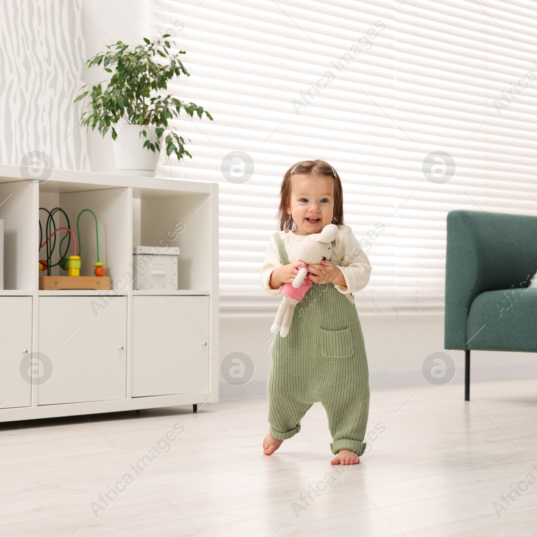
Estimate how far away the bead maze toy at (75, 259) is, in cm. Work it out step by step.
Endpoints: (85, 208), (85, 289)
True size ≈ 26.0 cm
Apparent size = 289 − 208 = 81 px
Focal length ≈ 810 px
Depth = focal length × true size ÷ apparent size = 810 × 26.0 ÷ 81 = 260.0 cm
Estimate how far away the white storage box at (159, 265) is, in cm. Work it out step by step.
Endpoints: (134, 267), (177, 267)
True size ≈ 14.6 cm
Apparent size = 177 − 134 = 43 px
Depth = focal length × true size ÷ apparent size = 810 × 14.6 ÷ 43 = 275.0 cm
